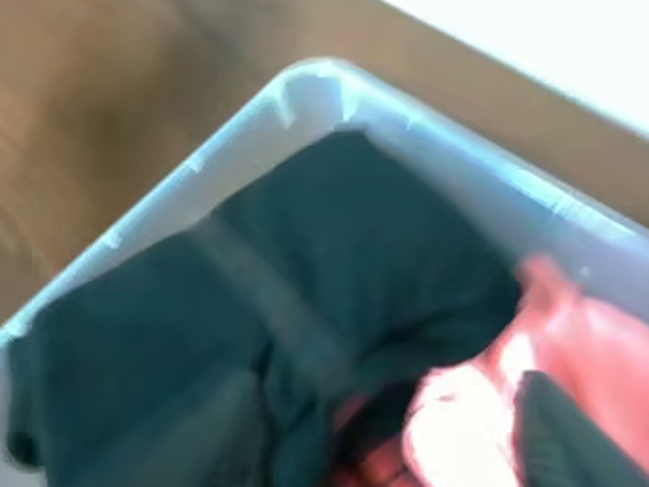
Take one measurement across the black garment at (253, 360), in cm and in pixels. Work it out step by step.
Actual span ≈ 19.2 cm
Opposite edges: (49, 485), (473, 227)
Apparent span = √((473 − 49)² + (485 − 227)²) = 496 px
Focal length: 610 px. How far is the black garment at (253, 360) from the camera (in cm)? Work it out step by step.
Depth = focal length × actual span ÷ apparent span = 610 × 19.2 ÷ 496 = 23.6 cm
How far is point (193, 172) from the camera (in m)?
0.288
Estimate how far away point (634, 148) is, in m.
0.443
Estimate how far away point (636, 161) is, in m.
0.437
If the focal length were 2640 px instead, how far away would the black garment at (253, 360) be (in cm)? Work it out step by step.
Depth = focal length × actual span ÷ apparent span = 2640 × 19.2 ÷ 496 = 102.2 cm
